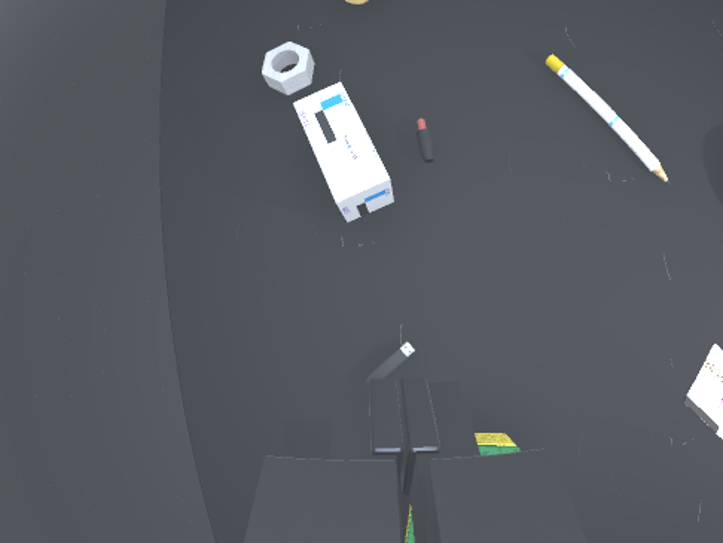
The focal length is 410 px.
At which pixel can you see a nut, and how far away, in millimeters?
(284, 60), 321 millimeters

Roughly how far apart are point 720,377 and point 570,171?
212 mm

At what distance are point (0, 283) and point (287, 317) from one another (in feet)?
6.09

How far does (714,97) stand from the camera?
271mm

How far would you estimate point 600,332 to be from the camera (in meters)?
0.26

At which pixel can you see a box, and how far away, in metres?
[344,152], 0.258 metres

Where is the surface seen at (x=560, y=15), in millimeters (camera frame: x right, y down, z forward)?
(190, -233, 304)

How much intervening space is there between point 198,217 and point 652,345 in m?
0.37

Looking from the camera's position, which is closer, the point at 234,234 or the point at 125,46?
the point at 234,234

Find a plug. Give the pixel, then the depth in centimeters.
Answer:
(391,362), 27.1 centimeters

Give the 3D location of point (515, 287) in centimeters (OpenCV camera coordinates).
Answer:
(10.7, 1.2, 27.5)

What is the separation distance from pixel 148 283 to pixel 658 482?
1.36 m

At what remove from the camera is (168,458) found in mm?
1128

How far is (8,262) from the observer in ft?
4.43

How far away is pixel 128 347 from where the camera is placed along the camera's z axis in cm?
120.4

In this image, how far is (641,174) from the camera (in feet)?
0.90

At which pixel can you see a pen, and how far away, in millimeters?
(607, 116), 275 millimeters

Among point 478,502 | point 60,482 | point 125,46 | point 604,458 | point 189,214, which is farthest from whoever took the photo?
point 125,46

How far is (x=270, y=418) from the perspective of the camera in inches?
11.13

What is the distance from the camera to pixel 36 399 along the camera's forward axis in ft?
4.02
